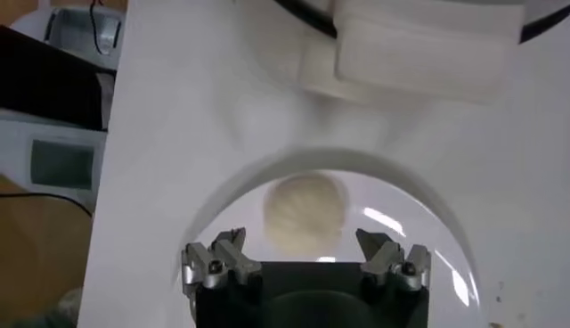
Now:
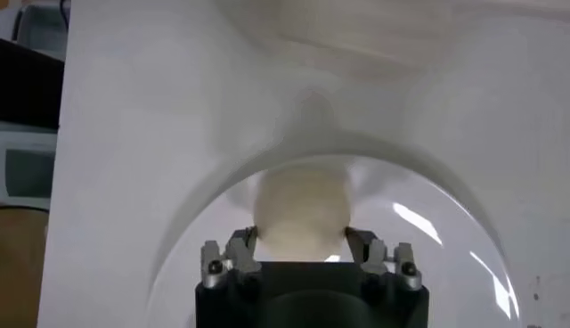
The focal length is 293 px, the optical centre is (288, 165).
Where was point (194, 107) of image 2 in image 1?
[217, 121]
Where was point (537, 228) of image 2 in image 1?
[502, 240]
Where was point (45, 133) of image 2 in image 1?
[70, 127]
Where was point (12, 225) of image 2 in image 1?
[30, 210]
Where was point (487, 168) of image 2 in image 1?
[462, 187]
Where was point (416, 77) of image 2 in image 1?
[406, 105]
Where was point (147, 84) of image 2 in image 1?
[179, 100]
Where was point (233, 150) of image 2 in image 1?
[248, 159]
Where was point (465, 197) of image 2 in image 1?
[442, 210]
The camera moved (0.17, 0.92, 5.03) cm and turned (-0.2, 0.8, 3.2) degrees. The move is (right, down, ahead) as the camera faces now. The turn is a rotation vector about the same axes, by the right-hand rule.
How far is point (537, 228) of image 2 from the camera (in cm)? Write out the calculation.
Match in image 1: (502, 240)
Lens distortion: small
Without the rotation = (502, 240) rotated by (0.2, -0.8, -3.2) degrees = (499, 226)
Parallax in x = 499 - 537 = -38 px
Pixels from centre = 499 - 288 = 211 px
Depth = (focal length * move right - pixels from centre * move ahead) / parallax = (293 * 0.17 - 211 * 5.03) / (-38) = (49.81 - 1061.33) / (-38) = -1011.52 / (-38) = 26.6 cm
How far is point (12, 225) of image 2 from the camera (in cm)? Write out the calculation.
Match in image 1: (30, 210)
Lens distortion: small
Without the rotation = (30, 210) rotated by (0.2, -0.8, -3.2) degrees = (26, 224)
Parallax in x = 26 - 12 = 14 px
Pixels from centre = 26 - 288 = -262 px
Depth = (focal length * move right - pixels from centre * move ahead) / parallax = (293 * 0.17 - (-262) * 5.03) / 14 = (49.81 - (-1317.86)) / 14 = 1367.67 / 14 = 97.7 cm
